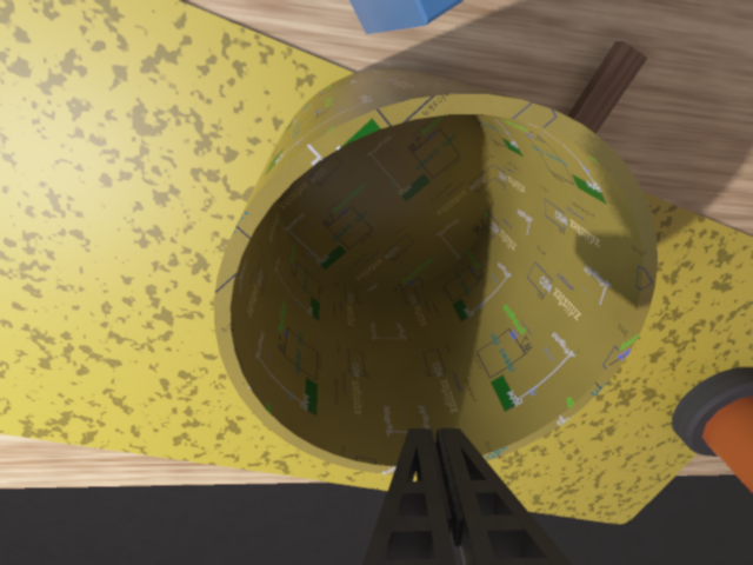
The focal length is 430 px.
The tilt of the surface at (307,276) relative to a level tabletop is 89°.
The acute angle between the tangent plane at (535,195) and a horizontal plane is 89°.
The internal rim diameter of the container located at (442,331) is 13 cm.
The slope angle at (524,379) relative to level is 90°.
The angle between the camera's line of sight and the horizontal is 60°.
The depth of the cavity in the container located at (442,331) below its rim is 13 cm.
